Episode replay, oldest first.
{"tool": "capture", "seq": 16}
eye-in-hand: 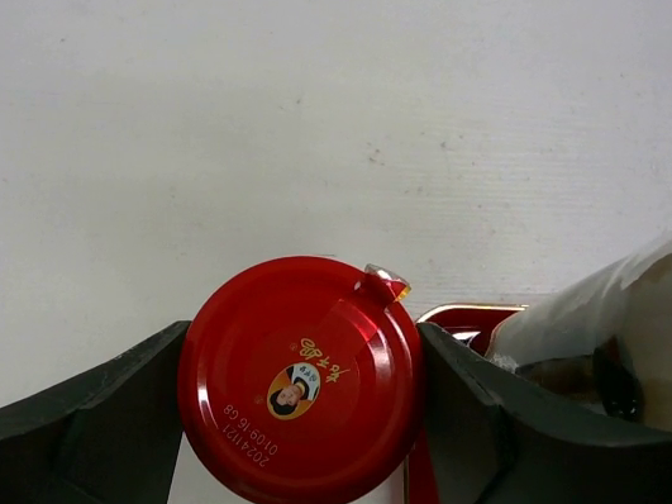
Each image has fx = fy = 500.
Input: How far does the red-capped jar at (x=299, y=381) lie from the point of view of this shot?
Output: 0.124 metres
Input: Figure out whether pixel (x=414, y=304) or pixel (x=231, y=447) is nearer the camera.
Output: pixel (x=231, y=447)
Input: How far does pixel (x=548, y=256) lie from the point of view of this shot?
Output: 0.283 metres
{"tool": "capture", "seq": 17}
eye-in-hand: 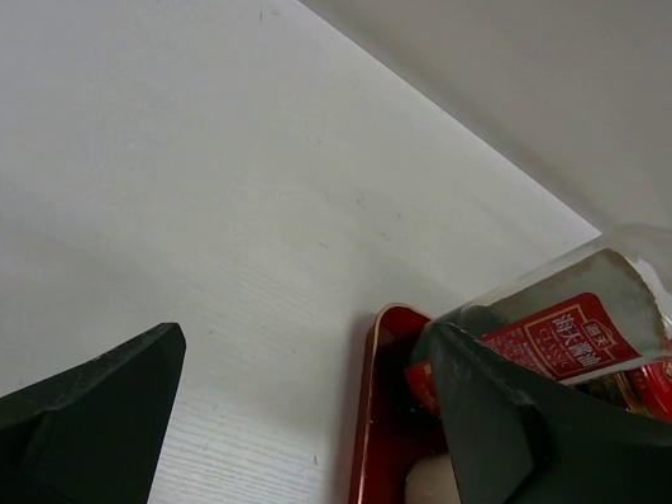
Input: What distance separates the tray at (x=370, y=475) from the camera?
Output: 0.283 metres
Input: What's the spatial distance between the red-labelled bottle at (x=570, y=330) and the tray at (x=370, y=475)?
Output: 0.140 metres
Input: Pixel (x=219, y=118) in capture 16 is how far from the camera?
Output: 0.302 metres
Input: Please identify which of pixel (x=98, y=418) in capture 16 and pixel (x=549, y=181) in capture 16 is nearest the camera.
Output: pixel (x=98, y=418) in capture 16
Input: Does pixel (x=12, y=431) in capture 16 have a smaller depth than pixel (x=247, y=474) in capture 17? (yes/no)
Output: yes
